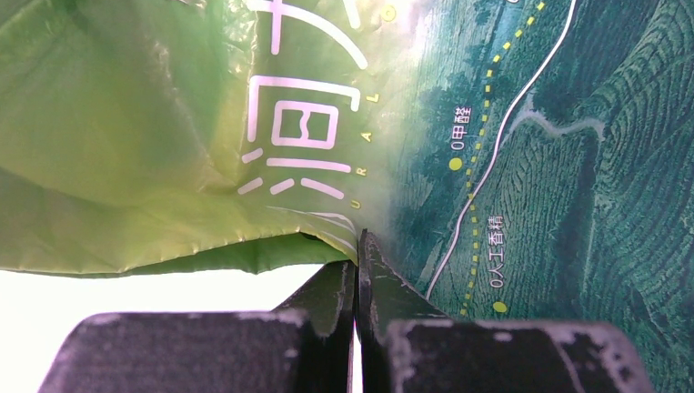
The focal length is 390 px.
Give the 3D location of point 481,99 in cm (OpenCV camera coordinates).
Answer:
(4.5, -3.2, 12.8)

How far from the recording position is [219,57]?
136 mm

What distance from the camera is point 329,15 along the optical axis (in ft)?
0.426

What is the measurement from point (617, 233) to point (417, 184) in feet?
0.217

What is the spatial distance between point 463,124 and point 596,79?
45 millimetres

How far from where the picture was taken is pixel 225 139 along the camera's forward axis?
13.9cm

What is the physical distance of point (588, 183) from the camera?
124 mm

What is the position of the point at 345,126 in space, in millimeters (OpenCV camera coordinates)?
(0, -24, 136)

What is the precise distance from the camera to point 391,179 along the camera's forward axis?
0.445 feet

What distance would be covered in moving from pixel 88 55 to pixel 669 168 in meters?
0.195

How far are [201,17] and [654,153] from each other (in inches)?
6.14

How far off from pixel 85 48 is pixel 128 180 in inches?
1.83

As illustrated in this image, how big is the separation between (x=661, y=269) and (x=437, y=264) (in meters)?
0.071

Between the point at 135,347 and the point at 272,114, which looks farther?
the point at 272,114

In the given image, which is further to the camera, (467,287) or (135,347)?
(467,287)

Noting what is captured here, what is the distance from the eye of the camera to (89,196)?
140 mm

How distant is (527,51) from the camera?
0.124 m

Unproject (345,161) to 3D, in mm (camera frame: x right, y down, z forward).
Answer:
(0, -12, 137)

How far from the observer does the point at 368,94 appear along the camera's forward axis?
5.28 inches

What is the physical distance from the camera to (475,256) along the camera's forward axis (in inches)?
5.14
